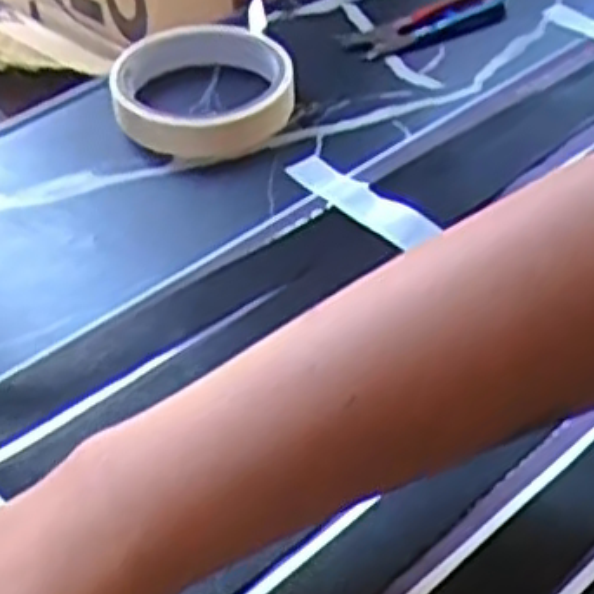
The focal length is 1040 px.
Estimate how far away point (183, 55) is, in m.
0.508
